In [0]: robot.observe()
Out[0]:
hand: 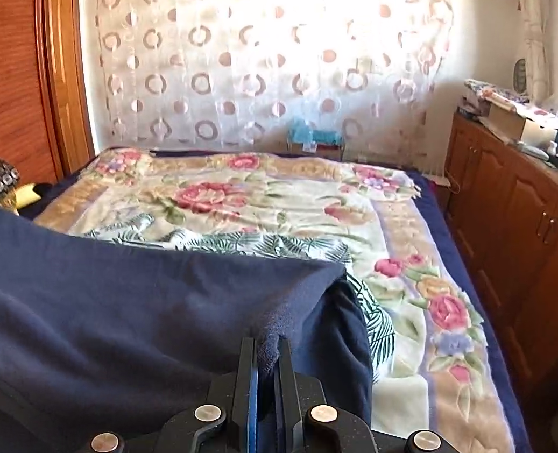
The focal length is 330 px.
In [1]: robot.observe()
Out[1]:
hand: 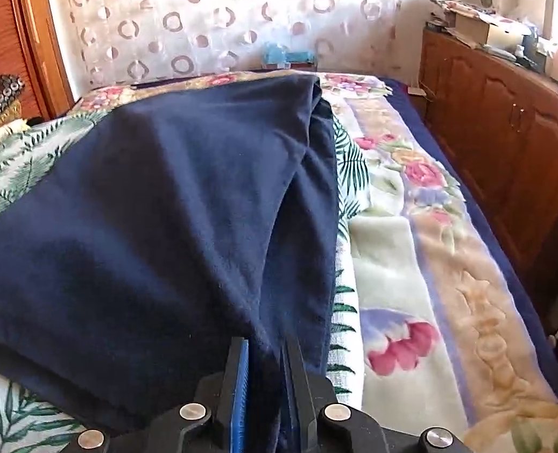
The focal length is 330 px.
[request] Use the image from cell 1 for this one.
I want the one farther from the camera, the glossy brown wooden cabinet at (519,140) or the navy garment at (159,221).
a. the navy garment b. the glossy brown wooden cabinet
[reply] b
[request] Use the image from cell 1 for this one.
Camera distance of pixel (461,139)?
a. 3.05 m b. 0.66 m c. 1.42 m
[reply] c
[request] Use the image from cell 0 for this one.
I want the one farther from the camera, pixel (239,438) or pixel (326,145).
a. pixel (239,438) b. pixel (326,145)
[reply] b
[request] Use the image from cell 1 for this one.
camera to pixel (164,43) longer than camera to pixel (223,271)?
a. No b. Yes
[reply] b
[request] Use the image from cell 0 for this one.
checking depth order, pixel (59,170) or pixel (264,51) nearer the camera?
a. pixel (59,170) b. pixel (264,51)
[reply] a
